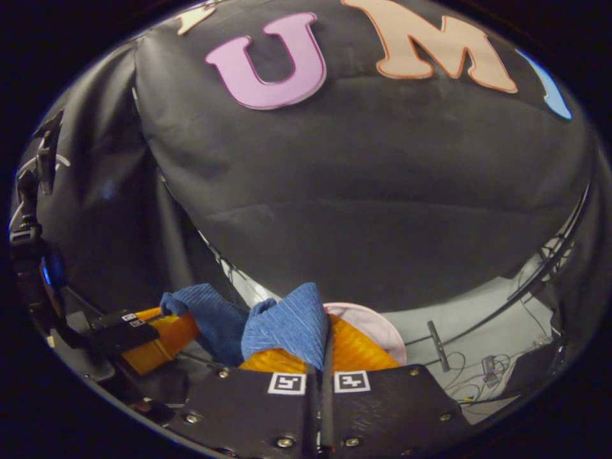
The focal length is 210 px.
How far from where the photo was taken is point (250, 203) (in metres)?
0.521

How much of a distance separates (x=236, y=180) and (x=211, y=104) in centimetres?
24.6

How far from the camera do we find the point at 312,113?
353 mm

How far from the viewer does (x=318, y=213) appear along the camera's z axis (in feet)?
1.693

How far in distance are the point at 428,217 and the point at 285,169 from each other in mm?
375

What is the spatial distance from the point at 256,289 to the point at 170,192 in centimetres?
76.9

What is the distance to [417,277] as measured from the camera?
23.53 inches

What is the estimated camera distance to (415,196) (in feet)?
1.393

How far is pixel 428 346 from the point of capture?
583 mm

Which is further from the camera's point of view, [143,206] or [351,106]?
[143,206]

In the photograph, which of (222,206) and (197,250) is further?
(197,250)

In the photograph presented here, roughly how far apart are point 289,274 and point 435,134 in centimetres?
63.6

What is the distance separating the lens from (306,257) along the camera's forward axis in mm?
620

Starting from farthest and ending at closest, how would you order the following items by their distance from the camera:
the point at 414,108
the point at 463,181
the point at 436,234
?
the point at 436,234, the point at 463,181, the point at 414,108

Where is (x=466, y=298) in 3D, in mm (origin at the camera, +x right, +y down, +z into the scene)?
(732, 355, 672)

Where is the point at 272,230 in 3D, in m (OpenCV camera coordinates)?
(-0.094, 0.003, 0.568)

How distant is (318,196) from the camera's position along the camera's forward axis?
48.3 centimetres

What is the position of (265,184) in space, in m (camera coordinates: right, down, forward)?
(-0.100, -0.126, 0.486)

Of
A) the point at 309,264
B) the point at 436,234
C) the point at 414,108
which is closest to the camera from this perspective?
the point at 414,108

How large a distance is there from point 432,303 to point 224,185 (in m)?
0.927

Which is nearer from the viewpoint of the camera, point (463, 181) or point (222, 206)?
point (463, 181)

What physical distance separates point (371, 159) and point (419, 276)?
46.9 centimetres

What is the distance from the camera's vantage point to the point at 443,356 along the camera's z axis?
1.596ft
